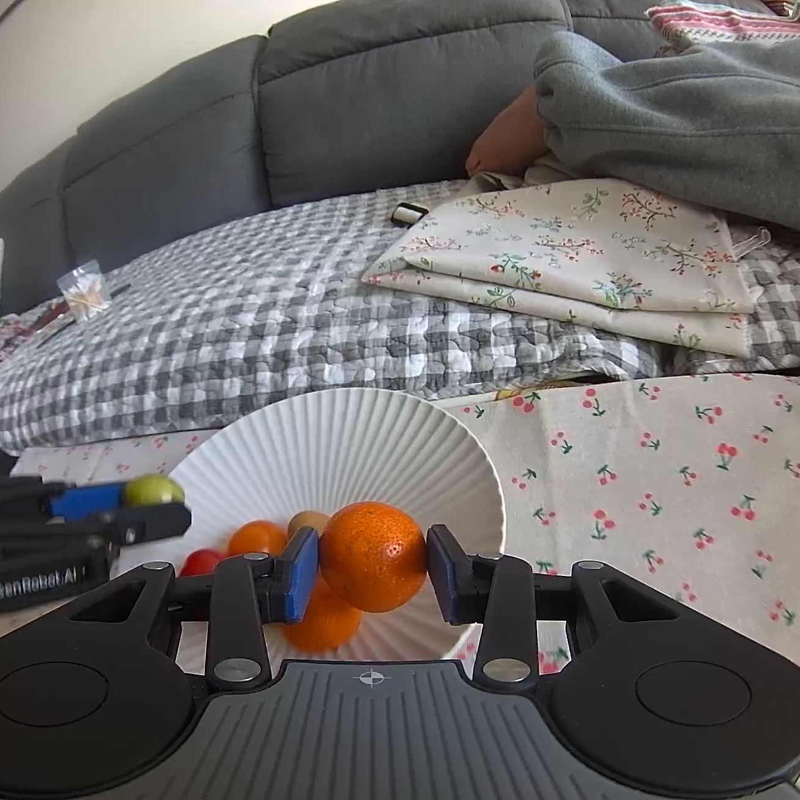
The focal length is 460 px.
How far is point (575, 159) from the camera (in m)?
0.396
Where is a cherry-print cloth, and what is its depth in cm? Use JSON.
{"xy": [722, 490], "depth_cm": 19.5}
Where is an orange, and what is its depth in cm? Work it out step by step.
Pixel: (373, 551)
Endpoints: (372, 501), (372, 612)
Span in pixels = 612 - 501 = 111 px
True span ~ 3.3 cm
Distance = focal length * true span / span in pixels = 460 * 3.3 / 111 = 13.7 cm
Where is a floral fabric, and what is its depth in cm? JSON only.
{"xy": [620, 256], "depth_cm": 32.4}
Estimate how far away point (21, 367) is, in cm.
51.9
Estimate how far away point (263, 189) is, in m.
0.798
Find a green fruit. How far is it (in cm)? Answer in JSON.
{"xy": [148, 490], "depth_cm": 21.1}
